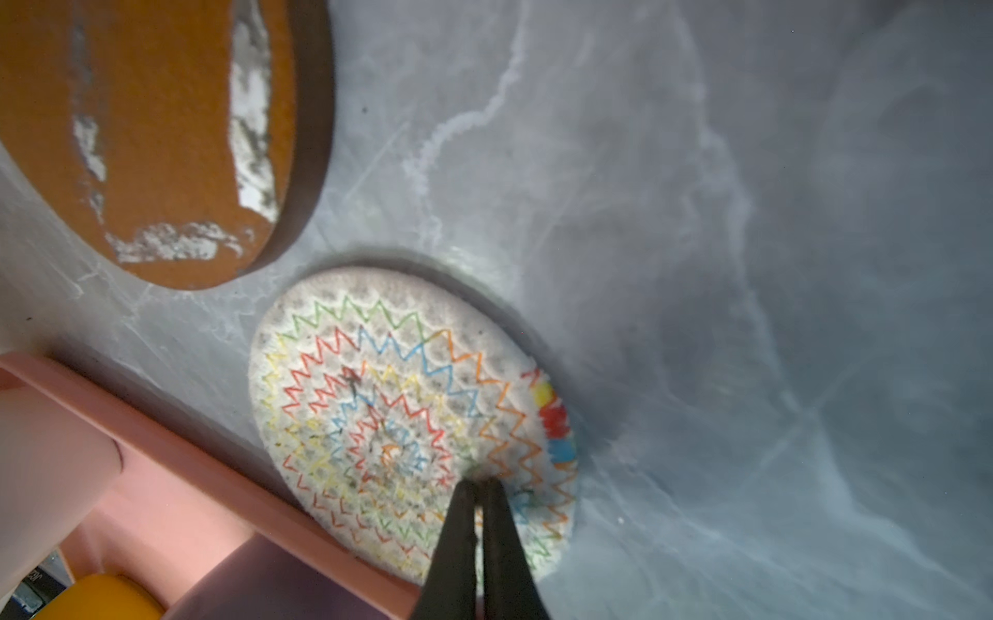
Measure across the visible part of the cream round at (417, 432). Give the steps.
Physical size ≈ 10.2 cm
Opposite edges: (273, 303), (558, 559)
Apparent size = √((558 − 273)² + (559 − 303)²) = 383 px
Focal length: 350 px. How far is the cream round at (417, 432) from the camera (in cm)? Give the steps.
Depth = focal length × physical size / apparent size = 350 × 10.2 / 383 = 9.3 cm
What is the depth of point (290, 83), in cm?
6.4
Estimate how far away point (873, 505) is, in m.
0.071
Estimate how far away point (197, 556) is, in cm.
18.4
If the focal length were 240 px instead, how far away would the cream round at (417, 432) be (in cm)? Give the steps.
Depth = focal length × physical size / apparent size = 240 × 10.2 / 383 = 6.4 cm
